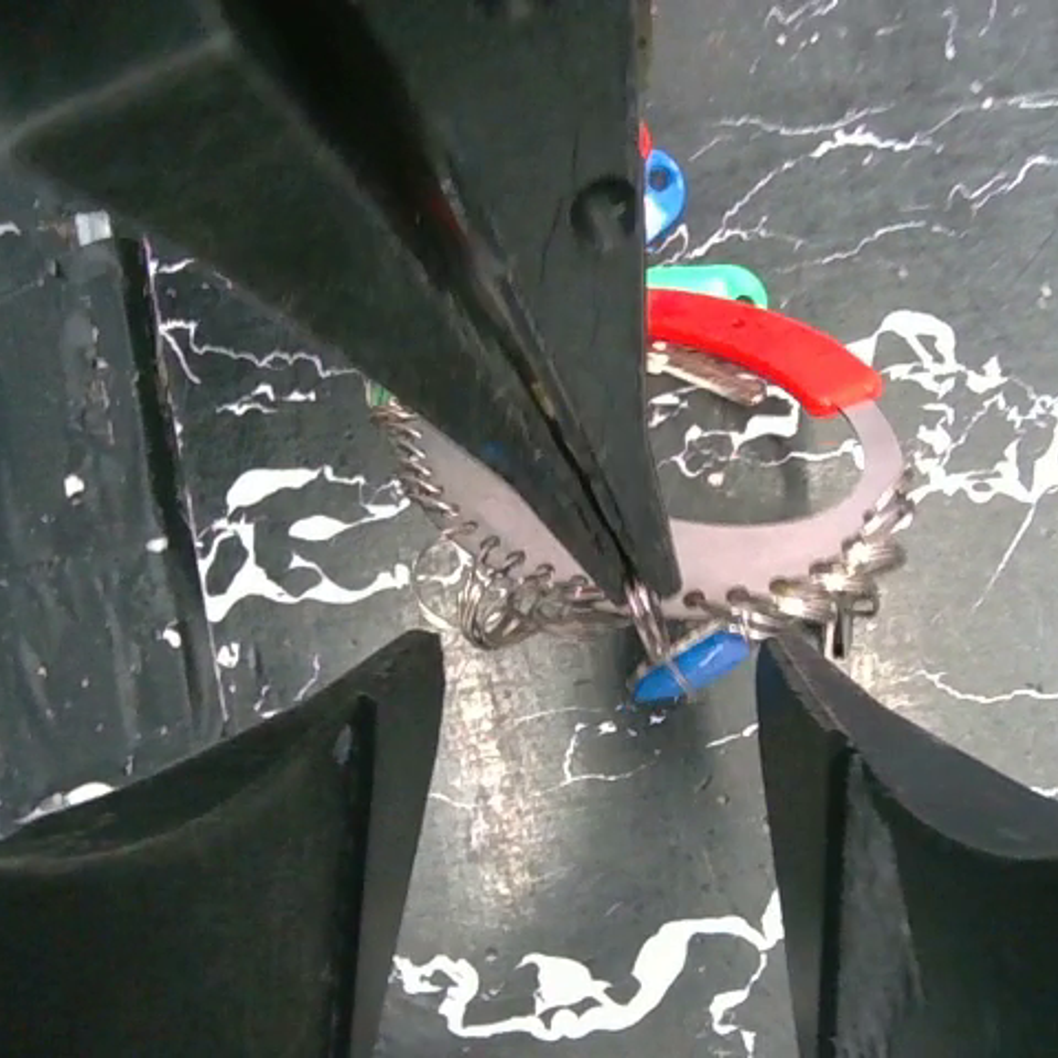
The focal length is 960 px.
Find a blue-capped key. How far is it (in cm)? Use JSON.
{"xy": [666, 197], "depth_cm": 25.2}
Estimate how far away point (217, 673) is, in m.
0.26
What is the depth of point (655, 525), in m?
0.15
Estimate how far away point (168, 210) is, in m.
0.08
